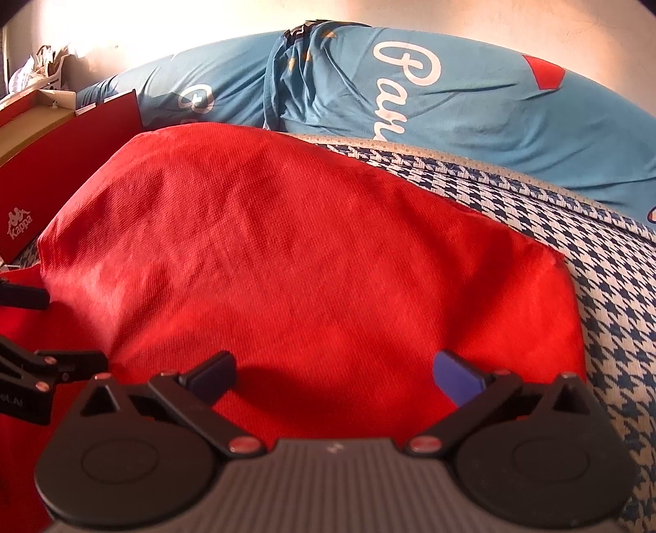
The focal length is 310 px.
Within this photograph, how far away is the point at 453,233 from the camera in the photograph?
17.5 centimetres

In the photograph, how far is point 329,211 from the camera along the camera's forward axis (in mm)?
180

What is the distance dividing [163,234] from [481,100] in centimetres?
35.2

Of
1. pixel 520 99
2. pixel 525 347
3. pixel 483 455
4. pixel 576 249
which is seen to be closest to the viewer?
pixel 483 455

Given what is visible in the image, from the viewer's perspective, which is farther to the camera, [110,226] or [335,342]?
[110,226]

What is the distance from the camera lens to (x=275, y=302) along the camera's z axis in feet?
0.58

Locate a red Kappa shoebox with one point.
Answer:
[61, 164]

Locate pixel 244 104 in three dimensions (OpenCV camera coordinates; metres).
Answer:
(-0.128, -0.253, 0.365)

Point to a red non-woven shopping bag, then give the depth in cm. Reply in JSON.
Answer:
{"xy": [287, 254], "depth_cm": 18.3}

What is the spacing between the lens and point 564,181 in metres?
0.28

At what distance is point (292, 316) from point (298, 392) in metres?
0.04

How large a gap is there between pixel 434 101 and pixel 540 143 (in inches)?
5.41

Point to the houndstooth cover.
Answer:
[615,287]

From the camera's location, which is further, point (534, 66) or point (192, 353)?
point (534, 66)

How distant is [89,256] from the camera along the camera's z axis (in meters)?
0.19

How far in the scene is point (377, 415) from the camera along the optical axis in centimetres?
13.4

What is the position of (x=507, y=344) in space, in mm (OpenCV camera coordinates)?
(97, 34, 150)

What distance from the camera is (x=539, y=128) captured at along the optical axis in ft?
0.87

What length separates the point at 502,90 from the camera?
263 mm

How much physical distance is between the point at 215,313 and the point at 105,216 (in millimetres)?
135
